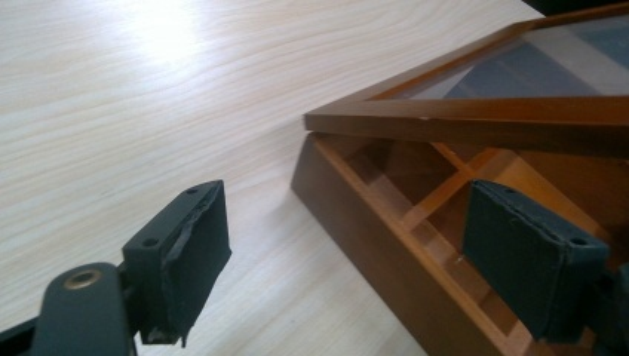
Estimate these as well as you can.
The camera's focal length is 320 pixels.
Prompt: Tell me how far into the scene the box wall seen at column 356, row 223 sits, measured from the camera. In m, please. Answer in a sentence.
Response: Relative to the camera, the box wall seen at column 356, row 223 sits at a depth of 0.169 m.

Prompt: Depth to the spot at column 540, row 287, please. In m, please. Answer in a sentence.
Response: From where the picture was taken, the spot at column 540, row 287 is about 0.067 m away.

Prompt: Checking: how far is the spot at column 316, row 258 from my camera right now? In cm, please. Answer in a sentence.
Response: From the viewpoint of this photo, the spot at column 316, row 258 is 18.8 cm away.

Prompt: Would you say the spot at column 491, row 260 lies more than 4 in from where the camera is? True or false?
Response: false

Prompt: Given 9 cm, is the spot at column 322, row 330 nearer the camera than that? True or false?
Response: false

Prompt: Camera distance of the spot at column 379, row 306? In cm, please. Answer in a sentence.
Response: The spot at column 379, row 306 is at a depth of 18.1 cm.

